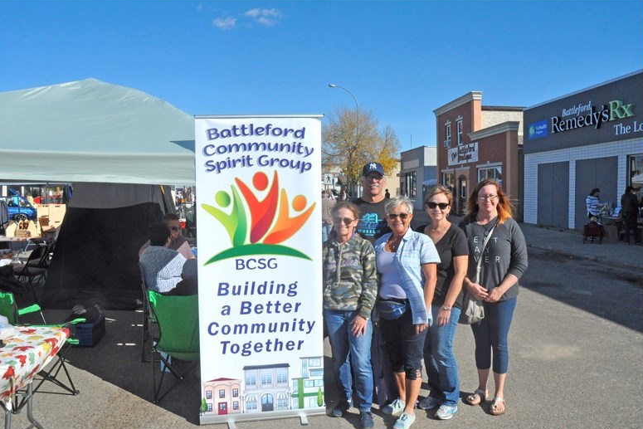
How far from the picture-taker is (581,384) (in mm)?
4203

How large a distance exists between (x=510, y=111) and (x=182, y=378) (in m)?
29.6

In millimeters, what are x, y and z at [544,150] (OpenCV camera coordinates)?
(9167, -2624, 20750)

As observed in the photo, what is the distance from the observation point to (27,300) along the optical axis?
23.9ft

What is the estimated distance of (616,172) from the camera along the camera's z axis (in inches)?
646

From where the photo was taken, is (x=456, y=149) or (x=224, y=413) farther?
(x=456, y=149)

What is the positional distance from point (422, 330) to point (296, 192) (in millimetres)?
1303

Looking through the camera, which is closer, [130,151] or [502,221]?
[502,221]

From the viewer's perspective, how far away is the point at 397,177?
57049mm

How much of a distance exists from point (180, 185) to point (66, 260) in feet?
11.0

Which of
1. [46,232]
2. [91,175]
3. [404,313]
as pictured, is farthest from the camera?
[46,232]

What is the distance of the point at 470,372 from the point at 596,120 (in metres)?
15.6

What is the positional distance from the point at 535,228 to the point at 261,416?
18683 mm

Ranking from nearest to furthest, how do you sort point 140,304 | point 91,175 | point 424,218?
point 91,175
point 140,304
point 424,218

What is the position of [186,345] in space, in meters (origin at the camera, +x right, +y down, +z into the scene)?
(-1.08, 1.05, 4.02)

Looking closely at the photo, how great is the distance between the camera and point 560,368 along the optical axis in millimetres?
4656

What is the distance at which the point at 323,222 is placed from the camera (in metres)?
5.28

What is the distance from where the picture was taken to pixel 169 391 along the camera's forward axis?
4134 mm

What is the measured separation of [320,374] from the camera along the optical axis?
3727 millimetres

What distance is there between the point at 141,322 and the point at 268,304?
332 centimetres

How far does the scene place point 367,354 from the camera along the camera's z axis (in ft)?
11.9

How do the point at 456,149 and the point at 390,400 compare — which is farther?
the point at 456,149

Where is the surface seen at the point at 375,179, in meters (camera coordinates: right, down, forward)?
(0.44, -0.29, 4.14)
